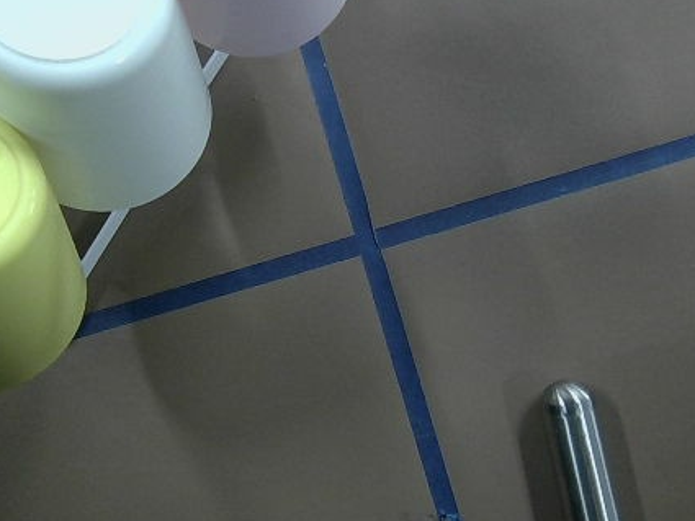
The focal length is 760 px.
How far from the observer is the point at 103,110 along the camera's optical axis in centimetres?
21.2

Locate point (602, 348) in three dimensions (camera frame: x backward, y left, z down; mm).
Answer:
(-343, -116, 40)

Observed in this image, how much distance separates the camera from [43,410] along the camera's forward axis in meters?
0.353

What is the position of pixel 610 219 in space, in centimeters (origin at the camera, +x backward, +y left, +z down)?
(-34.3, -11.9, -1.9)

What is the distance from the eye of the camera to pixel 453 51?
34.7 cm

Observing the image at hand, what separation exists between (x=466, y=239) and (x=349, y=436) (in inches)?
4.14

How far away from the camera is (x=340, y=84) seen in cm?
34.9

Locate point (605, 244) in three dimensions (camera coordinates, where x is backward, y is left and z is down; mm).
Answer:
(-343, -117, -7)

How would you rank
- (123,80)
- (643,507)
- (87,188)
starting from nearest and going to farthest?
(123,80)
(87,188)
(643,507)

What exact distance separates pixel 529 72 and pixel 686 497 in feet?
0.676

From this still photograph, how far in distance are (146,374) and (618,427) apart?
0.217m

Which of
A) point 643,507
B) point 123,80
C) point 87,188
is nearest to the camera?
point 123,80

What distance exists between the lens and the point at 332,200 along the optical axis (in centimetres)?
34.8

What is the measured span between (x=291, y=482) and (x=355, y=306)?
0.086 m

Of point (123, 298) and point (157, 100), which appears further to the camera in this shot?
point (123, 298)

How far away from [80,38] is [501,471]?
0.831 feet

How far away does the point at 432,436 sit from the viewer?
1.134 feet

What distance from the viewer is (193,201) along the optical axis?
0.351m

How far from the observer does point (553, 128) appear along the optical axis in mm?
345

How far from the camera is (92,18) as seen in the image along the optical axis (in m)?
0.200

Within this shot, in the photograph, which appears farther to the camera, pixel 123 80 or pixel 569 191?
pixel 569 191

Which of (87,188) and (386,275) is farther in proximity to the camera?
(386,275)

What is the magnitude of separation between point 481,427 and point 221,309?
130 millimetres
